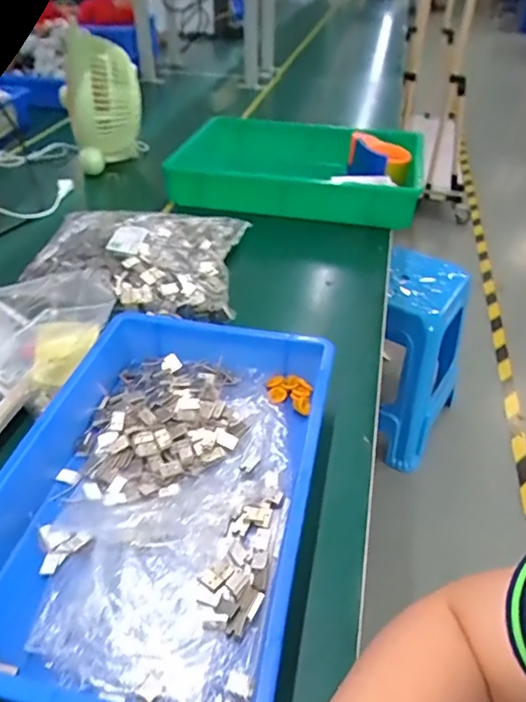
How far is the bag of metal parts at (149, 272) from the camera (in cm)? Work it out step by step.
Edge pixels: (19, 279), (233, 311)
Real span: about 30.4 cm
Span in the image = sqrt((233 - 19)^2 + (311 - 279)^2) = 216 px
Focal length: about 520 px
Distance = focal length * real span / span in the image = 520 * 30.4 / 216 = 73.2 cm
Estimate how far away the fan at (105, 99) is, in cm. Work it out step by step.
Edge pixels: (88, 31), (88, 175)
Real span: about 27.4 cm
Span in the image = 175 - 31 = 144 px
Distance = focal length * real span / span in the image = 520 * 27.4 / 144 = 98.9 cm
